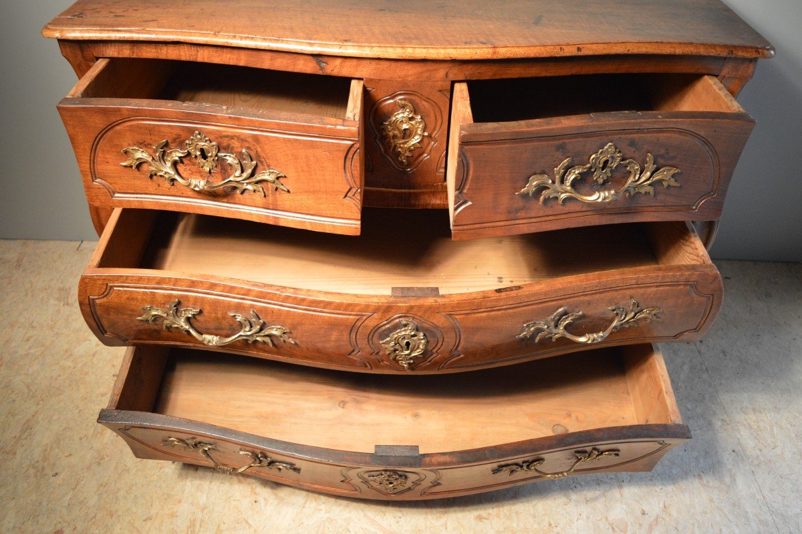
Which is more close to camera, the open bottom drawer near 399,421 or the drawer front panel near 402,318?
the drawer front panel
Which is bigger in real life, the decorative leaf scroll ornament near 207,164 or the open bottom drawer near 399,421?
the open bottom drawer
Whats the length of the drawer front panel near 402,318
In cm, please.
roughly 111 centimeters
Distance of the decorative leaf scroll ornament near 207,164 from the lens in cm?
roughly 153 centimeters
